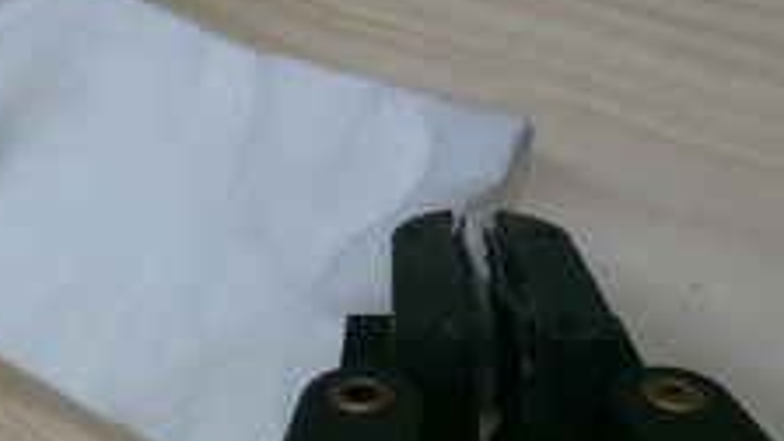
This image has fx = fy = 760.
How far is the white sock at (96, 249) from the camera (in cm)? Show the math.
True size ≈ 8.4 cm
Endpoints: (53, 383), (174, 14)
Apparent size = √((174 − 53)² + (383 − 14)²) = 388 px
Distance = focal length × true size ÷ apparent size = 760 × 8.4 ÷ 388 = 16.5 cm
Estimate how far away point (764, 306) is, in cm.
13.6
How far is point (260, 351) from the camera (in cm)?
13.4
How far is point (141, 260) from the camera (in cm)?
15.8
